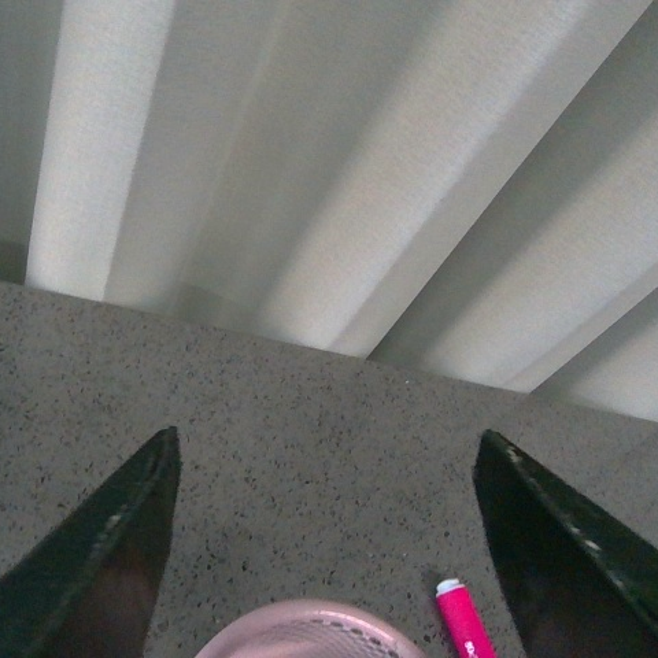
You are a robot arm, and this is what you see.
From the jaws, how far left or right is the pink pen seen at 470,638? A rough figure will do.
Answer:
right by 9 centimetres
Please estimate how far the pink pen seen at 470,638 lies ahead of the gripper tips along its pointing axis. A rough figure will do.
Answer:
approx. 8 centimetres
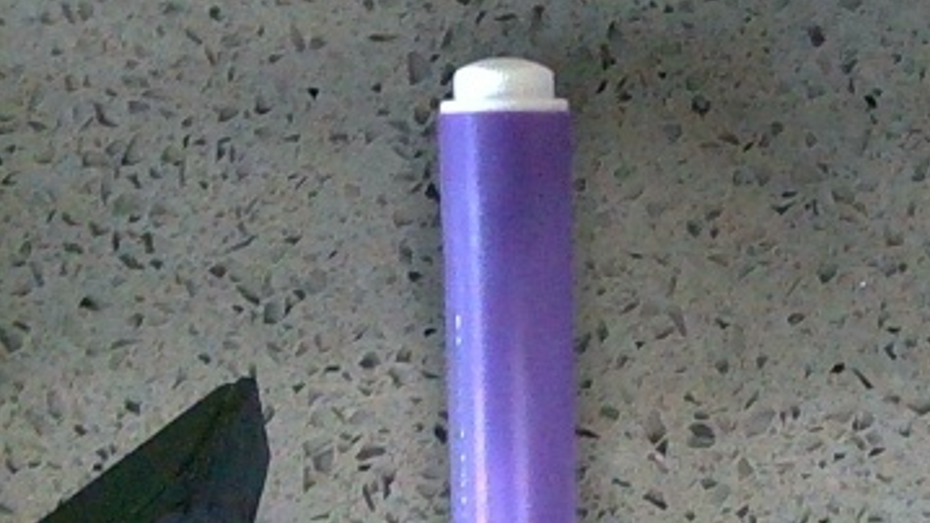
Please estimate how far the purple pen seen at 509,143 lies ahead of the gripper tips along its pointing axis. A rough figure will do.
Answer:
approx. 3 centimetres
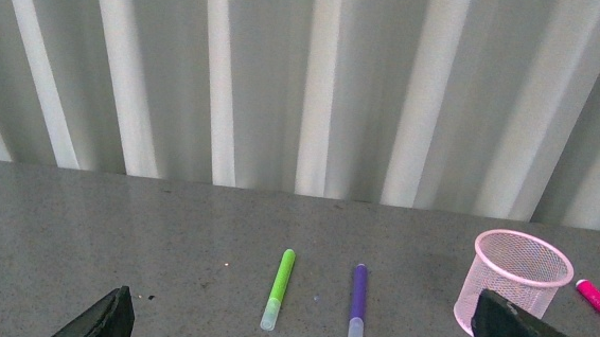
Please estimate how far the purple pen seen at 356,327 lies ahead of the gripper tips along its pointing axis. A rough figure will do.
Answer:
approx. 26 centimetres
